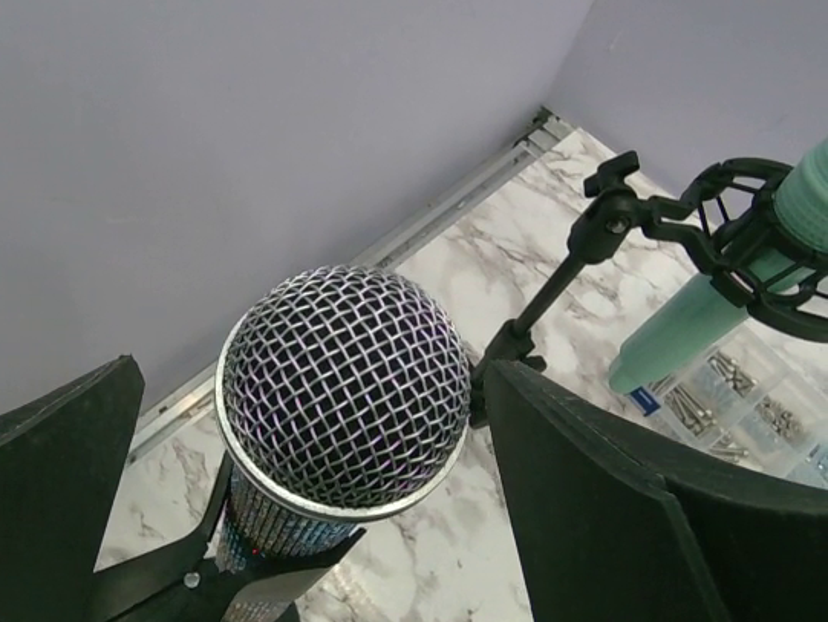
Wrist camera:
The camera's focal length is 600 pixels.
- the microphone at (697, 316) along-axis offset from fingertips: 0.113 m.
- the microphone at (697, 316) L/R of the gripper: Right.
